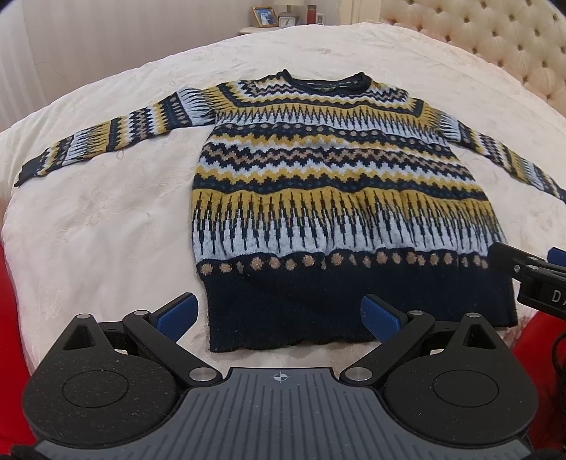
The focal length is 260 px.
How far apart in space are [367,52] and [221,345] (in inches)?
33.02

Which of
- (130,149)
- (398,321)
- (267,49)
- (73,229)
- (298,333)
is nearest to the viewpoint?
(398,321)

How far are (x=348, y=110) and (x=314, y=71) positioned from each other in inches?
7.83

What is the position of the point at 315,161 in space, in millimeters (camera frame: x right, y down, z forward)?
(41, -84, 281)

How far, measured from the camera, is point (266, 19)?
45.68 inches

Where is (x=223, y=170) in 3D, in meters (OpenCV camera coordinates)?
(-0.057, -0.072, 0.270)

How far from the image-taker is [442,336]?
3.10 inches

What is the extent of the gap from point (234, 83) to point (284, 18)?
47.80 inches

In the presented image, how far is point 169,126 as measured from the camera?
0.329 metres

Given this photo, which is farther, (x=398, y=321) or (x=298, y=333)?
(x=298, y=333)

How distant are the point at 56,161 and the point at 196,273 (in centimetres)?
33.3

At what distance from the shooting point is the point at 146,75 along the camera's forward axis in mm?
466

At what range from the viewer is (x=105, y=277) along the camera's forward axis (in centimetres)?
19.5

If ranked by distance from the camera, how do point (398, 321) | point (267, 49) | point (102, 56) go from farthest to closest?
point (102, 56) > point (267, 49) > point (398, 321)

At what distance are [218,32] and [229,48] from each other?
0.826 meters

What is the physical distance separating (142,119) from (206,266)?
0.997 feet

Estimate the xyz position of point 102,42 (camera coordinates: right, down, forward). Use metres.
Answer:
(-0.763, -0.849, 0.716)

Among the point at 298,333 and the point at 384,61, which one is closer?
the point at 298,333

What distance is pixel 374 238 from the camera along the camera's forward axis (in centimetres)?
21.7

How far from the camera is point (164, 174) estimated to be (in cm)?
27.3

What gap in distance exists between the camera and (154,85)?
0.434m

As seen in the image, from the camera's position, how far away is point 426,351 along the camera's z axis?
0.081m
